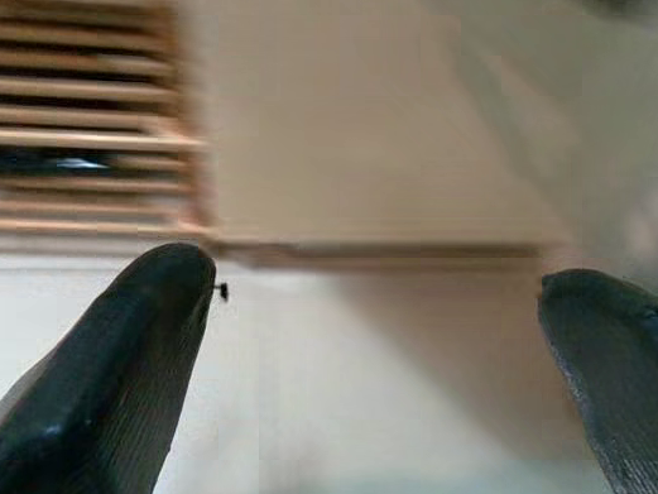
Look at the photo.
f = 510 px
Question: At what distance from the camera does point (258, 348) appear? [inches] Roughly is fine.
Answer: About 31 in

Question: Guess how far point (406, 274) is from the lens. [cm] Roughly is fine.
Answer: About 87 cm

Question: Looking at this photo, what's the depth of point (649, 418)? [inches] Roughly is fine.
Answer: About 3 in

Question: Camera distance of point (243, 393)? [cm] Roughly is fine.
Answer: About 76 cm

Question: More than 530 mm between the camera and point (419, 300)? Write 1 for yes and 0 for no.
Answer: 1

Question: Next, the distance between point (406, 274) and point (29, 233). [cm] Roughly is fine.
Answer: About 65 cm

